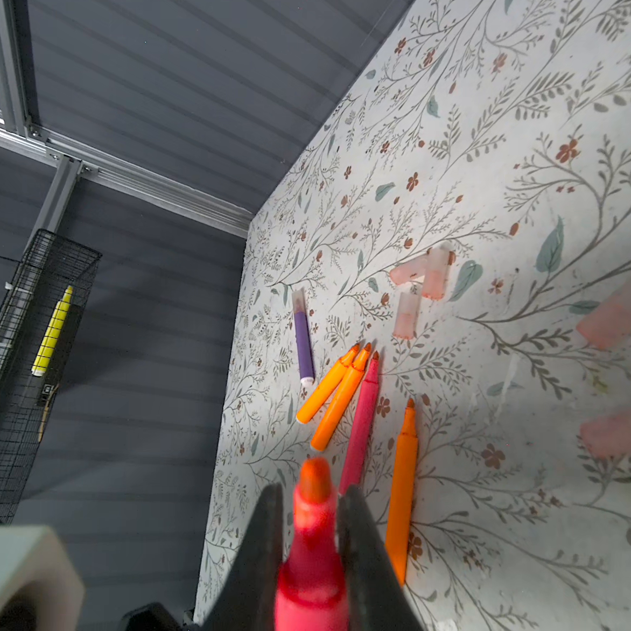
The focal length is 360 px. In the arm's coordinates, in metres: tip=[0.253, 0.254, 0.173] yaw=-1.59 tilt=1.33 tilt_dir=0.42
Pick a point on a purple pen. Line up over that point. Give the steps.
Purple pen: at (306, 363)
Spot straight below the gripper: (617, 528)
Error right in the picture: about -0.251 m
Error up in the picture: about 0.176 m
Picture right, in the arm's axes = (cos(yaw), sin(yaw)) = (cos(-1.59), sin(-1.59)) = (-0.019, -1.000)
Picture up, in the arm's axes = (-sin(yaw), cos(yaw)) = (1.000, -0.019)
Move = error right * picture right + error up * picture up = -0.251 * (-0.019, -1.000) + 0.176 * (1.000, -0.019) = (0.181, 0.248) m
New position = tip + move = (0.253, 0.254) + (0.181, 0.248) = (0.434, 0.502) m
Distance to move = sqrt(0.181^2 + 0.248^2) = 0.307 m
Lined up before moving (within 0.02 m)? 0.307 >= 0.02, so no
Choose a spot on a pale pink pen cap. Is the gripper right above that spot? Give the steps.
Pale pink pen cap: at (625, 311)
Spot straight below the gripper: (617, 528)
Error right in the picture: about 0.043 m
Error up in the picture: about 0.083 m
Picture right, in the arm's axes = (cos(yaw), sin(yaw)) = (cos(-1.59), sin(-1.59)) = (-0.019, -1.000)
Picture up, in the arm's axes = (-sin(yaw), cos(yaw)) = (1.000, -0.019)
Move = error right * picture right + error up * picture up = 0.043 * (-0.019, -1.000) + 0.083 * (1.000, -0.019) = (0.082, -0.045) m
New position = tip + move = (0.253, 0.254) + (0.082, -0.045) = (0.335, 0.209) m
Distance to move = sqrt(0.082^2 + (-0.045)^2) = 0.094 m
Lined up (within 0.02 m)? 0.094 >= 0.02, so no
